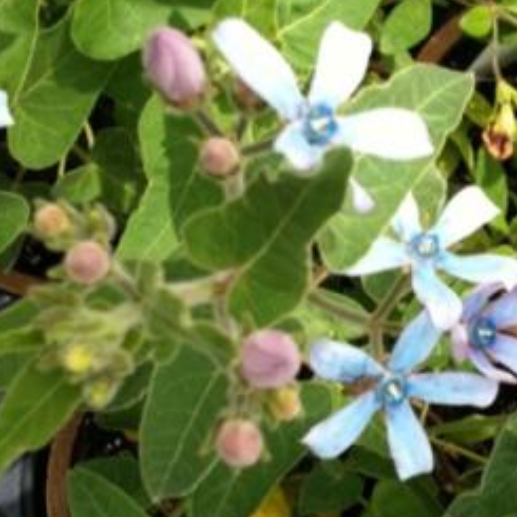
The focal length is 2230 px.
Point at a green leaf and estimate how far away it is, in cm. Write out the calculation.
Location: (395, 176)
Edges: (334, 269), (444, 68)
Apparent size = √((444 - 334)² + (269 - 68)²) = 229 px
Physical size ≈ 3.9 cm
Distance = focal length · physical size / apparent size = 2230 · 3.9 / 229 = 38.0 cm
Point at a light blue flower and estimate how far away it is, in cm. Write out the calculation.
Location: (321, 100)
Edges: (216, 28), (423, 157)
Apparent size = √((423 - 216)² + (157 - 28)²) = 244 px
Physical size ≈ 4.0 cm
Distance = focal length · physical size / apparent size = 2230 · 4.0 / 244 = 36.6 cm
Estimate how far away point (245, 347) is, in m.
0.335
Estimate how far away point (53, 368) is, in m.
0.335
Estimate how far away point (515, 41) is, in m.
0.480
